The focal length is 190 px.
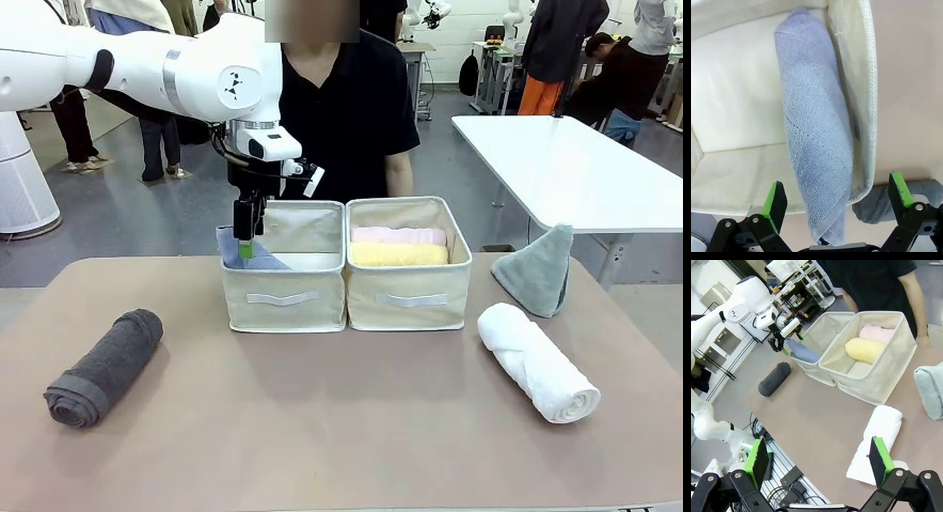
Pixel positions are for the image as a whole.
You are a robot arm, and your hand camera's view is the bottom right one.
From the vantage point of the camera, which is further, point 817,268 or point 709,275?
point 709,275

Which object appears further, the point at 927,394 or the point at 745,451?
the point at 745,451

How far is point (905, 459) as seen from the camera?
0.440 metres

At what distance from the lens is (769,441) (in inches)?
39.90

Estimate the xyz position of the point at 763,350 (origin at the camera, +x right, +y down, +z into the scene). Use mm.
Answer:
(-1141, -769, 3905)

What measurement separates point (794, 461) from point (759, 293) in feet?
1.969

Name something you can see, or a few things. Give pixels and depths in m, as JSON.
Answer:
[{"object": "white roll", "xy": [883, 421], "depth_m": 0.469}]

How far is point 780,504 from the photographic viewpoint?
0.720 m

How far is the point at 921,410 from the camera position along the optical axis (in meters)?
0.488

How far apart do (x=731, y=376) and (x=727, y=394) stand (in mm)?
467

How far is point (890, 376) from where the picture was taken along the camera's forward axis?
0.555 meters

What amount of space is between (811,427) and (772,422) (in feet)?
0.788

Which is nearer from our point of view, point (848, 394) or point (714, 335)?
point (848, 394)

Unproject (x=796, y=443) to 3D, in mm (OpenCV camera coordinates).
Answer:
(-79, 218, 700)

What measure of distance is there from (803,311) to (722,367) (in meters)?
2.261

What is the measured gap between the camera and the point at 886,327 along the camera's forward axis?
65.7cm

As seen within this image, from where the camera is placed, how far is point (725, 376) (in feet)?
13.580

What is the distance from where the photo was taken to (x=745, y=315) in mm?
594
